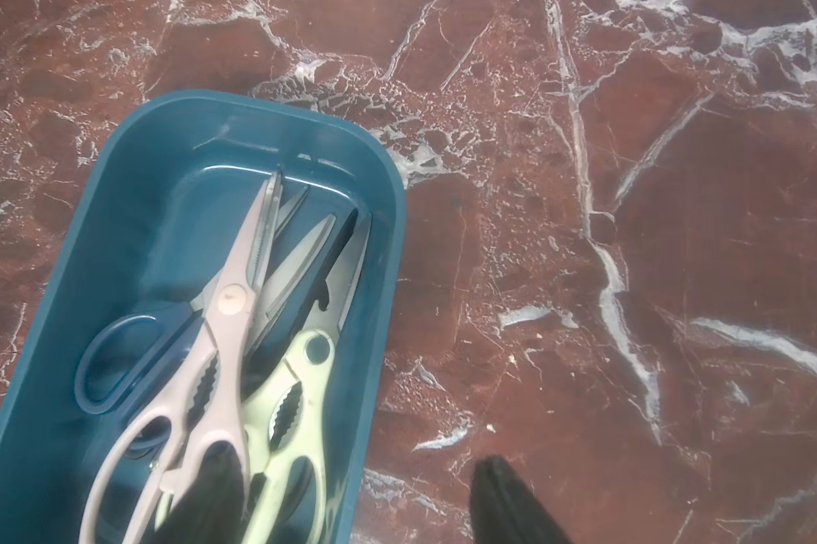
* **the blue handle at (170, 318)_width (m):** 0.044
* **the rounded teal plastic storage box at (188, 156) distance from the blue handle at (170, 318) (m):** 0.096
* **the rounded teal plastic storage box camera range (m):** 0.284
